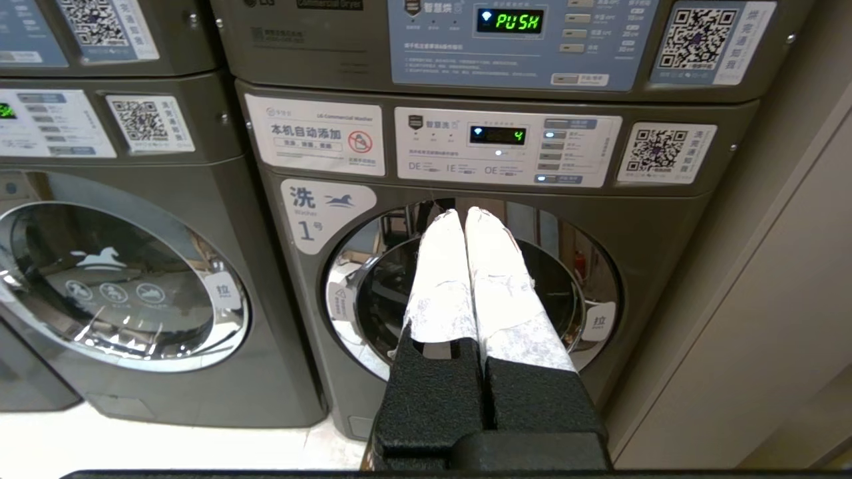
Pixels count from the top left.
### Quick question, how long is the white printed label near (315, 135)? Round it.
18 cm

